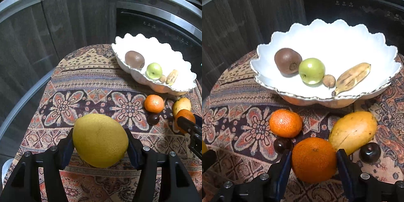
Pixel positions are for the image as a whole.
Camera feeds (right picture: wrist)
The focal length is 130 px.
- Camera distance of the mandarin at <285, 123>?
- Approximately 0.162 m.
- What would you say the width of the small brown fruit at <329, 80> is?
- Approximately 0.023 m.
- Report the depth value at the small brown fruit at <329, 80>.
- Approximately 0.208 m.
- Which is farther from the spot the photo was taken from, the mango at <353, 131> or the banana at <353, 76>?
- The banana.
